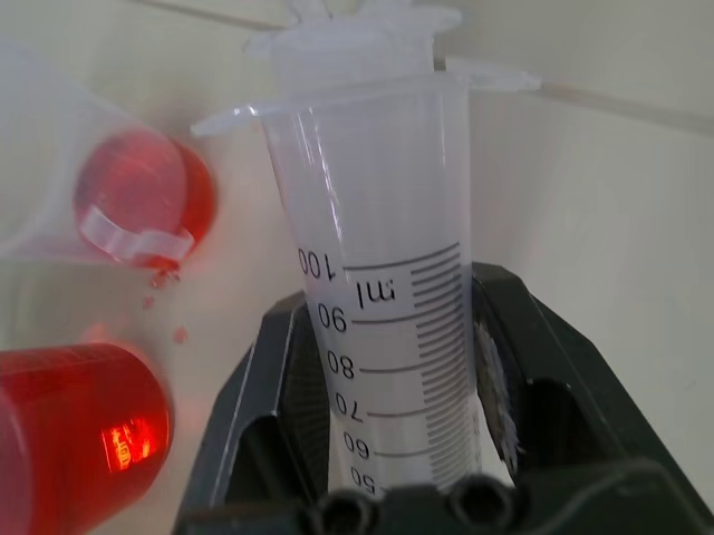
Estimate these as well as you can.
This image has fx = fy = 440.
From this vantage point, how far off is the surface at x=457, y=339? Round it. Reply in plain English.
Depth: 8 cm.
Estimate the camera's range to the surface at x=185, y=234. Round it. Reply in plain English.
I'd estimate 20 cm.
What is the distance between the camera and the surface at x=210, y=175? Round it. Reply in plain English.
It's 21 cm away.
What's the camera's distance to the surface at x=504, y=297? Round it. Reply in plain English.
Somewhere near 7 cm.
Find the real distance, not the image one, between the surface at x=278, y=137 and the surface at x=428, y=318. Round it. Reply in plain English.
~4 cm
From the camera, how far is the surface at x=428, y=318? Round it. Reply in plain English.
The depth is 8 cm.
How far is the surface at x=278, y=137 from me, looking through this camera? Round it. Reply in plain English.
About 7 cm.
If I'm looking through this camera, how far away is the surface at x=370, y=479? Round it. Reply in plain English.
It's roughly 9 cm from the lens.
